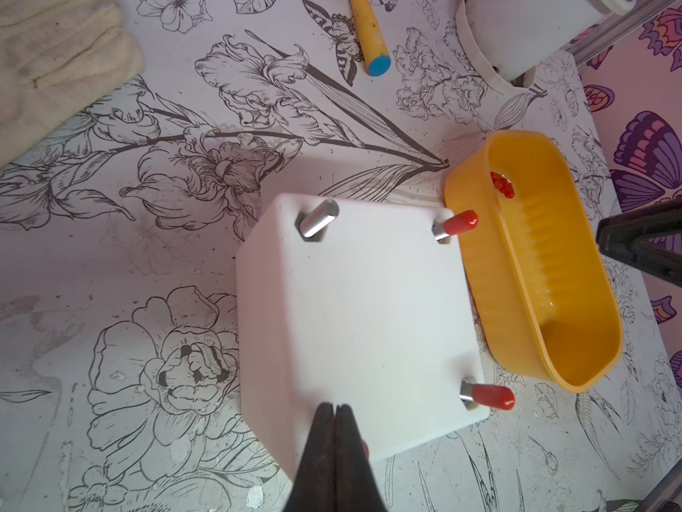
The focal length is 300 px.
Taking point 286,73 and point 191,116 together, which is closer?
point 191,116

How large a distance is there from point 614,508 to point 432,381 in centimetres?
43.0

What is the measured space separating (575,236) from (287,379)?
393mm

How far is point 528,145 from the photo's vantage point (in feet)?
1.13

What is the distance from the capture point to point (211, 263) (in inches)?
8.25

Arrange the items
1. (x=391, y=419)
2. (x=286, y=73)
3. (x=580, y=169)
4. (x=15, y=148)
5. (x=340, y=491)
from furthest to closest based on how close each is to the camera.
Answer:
(x=580, y=169) → (x=286, y=73) → (x=15, y=148) → (x=391, y=419) → (x=340, y=491)

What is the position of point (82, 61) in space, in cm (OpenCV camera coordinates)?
(-16.8, -11.8, 18.8)

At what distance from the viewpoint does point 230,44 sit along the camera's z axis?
0.833ft

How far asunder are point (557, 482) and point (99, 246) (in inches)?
18.72

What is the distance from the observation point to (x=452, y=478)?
0.880 ft

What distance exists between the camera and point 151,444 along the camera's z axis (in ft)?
0.57

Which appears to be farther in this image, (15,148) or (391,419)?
(15,148)

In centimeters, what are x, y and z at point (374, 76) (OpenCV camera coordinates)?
(3.7, -18.7, 33.1)

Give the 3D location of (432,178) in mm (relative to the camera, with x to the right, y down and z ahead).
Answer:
(103, -83, 340)

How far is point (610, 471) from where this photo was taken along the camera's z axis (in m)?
0.38

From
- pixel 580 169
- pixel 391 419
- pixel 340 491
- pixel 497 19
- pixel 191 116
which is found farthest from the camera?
pixel 580 169

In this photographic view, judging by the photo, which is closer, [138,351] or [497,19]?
[138,351]

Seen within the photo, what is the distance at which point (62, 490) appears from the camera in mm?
153

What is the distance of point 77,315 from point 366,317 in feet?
0.55

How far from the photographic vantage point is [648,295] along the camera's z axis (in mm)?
596

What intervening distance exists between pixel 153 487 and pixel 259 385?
9.3 centimetres

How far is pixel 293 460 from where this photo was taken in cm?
11.0

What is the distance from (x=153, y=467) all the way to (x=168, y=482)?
0.51 inches
